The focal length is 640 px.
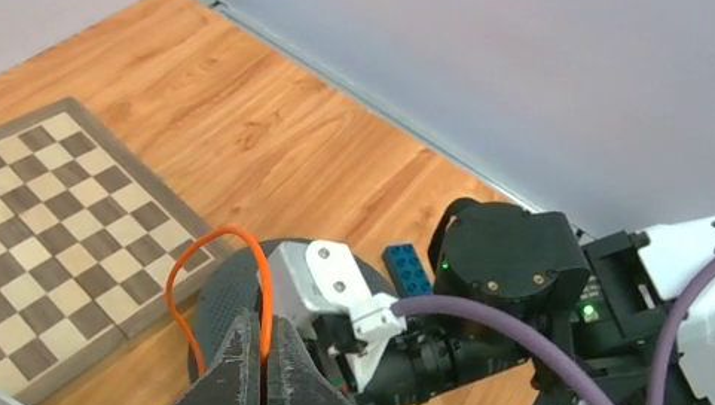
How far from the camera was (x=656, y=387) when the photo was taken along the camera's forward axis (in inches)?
14.23

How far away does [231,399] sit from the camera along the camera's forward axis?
90 mm

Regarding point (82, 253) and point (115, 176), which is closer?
point (82, 253)

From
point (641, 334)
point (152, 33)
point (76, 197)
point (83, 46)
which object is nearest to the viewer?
point (641, 334)

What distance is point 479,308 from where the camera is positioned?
31.5cm

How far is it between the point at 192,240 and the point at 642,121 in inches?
21.01

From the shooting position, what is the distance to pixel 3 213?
0.585 metres

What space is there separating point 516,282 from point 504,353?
0.254ft

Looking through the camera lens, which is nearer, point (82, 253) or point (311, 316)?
point (311, 316)

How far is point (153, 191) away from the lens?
0.657m

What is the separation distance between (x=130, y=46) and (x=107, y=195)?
0.276 meters

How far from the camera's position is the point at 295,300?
292 mm

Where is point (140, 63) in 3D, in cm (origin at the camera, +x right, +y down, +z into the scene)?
(-28.0, -17.9, 81.1)

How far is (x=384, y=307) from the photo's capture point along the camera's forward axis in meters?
0.305

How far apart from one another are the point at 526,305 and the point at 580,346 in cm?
7.5

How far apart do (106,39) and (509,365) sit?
0.679 metres

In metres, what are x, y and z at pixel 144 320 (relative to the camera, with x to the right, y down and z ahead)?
(-0.193, 0.107, 0.559)

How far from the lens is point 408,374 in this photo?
14.21 inches

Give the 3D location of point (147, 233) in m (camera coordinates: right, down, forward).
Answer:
(-0.210, 0.030, 0.621)

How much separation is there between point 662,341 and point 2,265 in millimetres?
522

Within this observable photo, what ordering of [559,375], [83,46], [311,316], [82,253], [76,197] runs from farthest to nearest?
[83,46]
[76,197]
[82,253]
[559,375]
[311,316]

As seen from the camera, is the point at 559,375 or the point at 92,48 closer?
the point at 559,375

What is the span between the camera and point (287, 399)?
3.59 inches
